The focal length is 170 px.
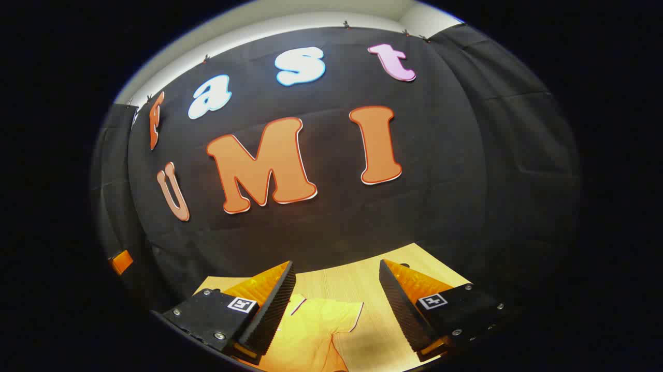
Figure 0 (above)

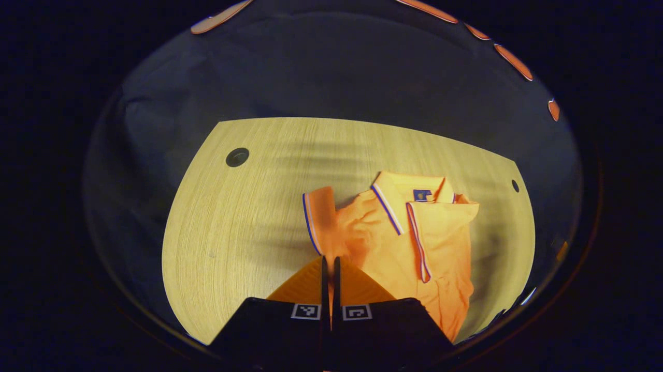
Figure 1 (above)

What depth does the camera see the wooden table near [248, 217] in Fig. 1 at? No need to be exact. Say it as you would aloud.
Twenty-six centimetres
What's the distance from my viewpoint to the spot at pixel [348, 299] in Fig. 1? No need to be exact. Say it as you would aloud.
Eight centimetres
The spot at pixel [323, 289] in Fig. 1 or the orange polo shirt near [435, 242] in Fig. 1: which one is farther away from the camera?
The orange polo shirt near [435, 242] in Fig. 1
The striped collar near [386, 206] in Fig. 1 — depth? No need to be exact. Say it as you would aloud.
Twenty-seven centimetres
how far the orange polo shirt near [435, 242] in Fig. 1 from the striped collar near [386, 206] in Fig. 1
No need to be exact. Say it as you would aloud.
Twelve centimetres
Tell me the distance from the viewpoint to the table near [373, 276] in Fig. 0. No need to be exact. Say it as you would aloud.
Fifty centimetres
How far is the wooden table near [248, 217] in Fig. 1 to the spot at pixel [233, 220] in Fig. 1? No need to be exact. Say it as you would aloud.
Three centimetres
